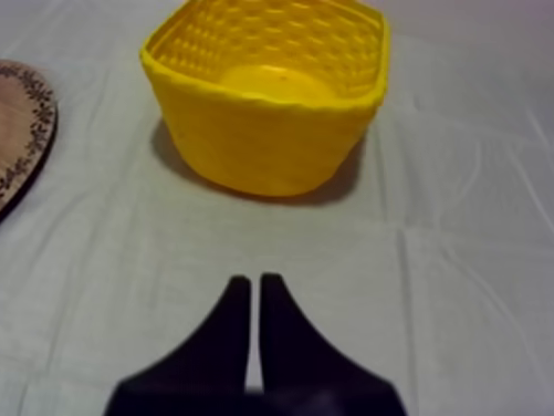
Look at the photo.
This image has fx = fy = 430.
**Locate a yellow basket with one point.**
column 264, row 149

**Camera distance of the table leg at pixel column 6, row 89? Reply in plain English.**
I can't see the table leg here.

